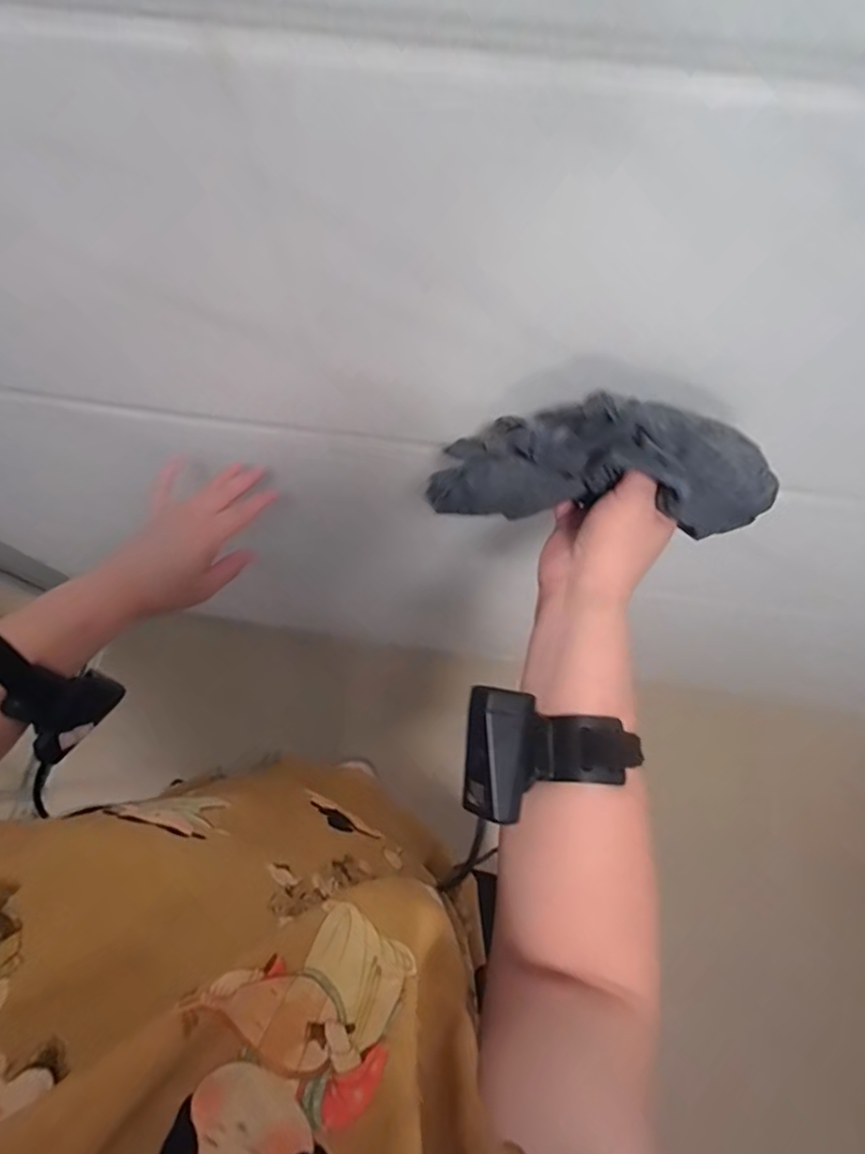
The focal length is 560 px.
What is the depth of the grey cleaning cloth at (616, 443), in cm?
35.8
